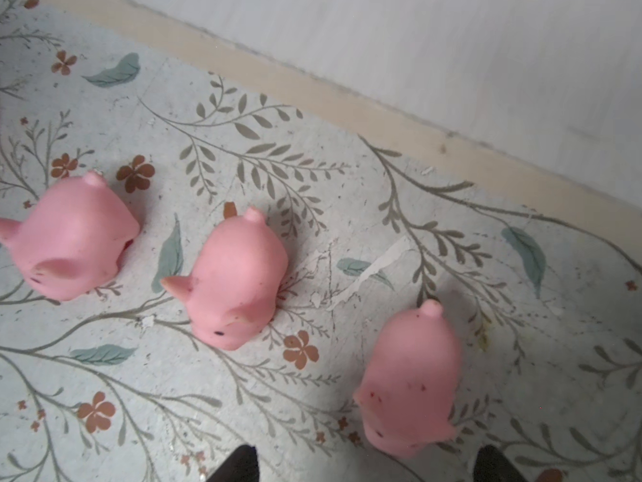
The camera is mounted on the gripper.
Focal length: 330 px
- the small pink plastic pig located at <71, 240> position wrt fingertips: 10.6 centimeters to the left / 4.6 centimeters up / 5.1 centimeters forward
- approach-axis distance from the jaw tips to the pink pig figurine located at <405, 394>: 1.3 centimeters
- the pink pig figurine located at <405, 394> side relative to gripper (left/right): Right
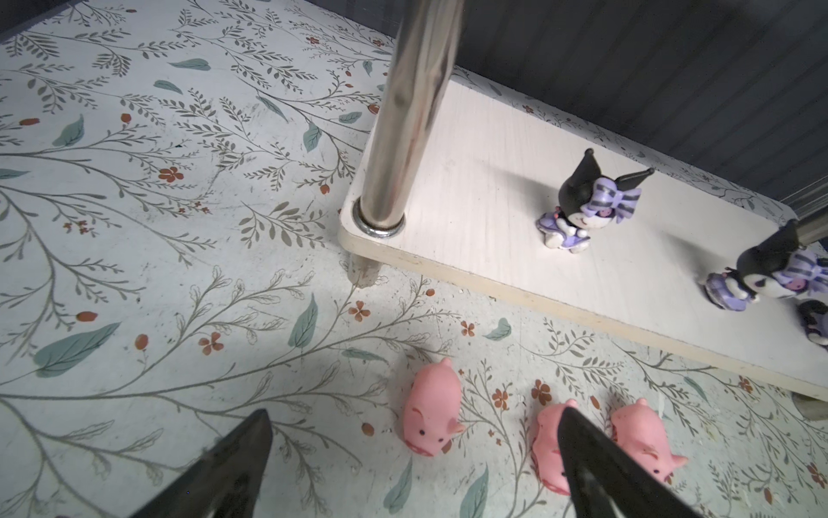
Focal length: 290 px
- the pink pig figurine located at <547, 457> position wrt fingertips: 8.2 centimeters to the right / 9.2 centimeters down / 4.5 centimeters forward
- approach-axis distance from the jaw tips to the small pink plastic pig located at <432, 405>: 5.0 centimeters
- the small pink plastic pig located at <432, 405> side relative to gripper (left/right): Right
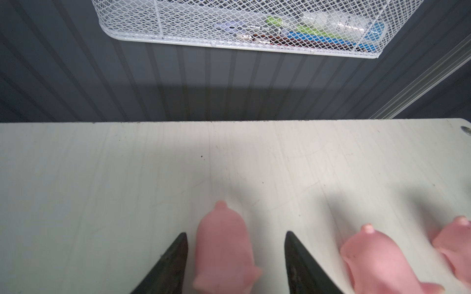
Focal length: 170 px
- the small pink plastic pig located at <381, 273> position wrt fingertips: 7.8 centimeters to the right / 0.8 centimeters down / 1.2 centimeters back
